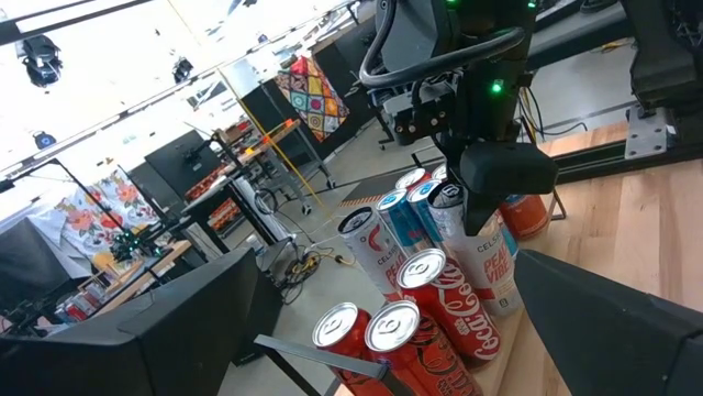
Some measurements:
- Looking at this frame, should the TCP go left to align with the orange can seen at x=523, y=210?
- no
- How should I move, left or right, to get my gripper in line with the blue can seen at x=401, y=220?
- right
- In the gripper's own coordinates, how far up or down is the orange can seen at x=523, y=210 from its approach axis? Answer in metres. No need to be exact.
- 0.12 m down
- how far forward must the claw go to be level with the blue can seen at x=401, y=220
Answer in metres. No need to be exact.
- approx. 0.37 m
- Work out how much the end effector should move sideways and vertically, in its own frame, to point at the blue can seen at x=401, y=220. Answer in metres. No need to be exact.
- 0.05 m right, 0.14 m down
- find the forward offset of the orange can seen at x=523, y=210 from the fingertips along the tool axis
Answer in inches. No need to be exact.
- approx. 13 in
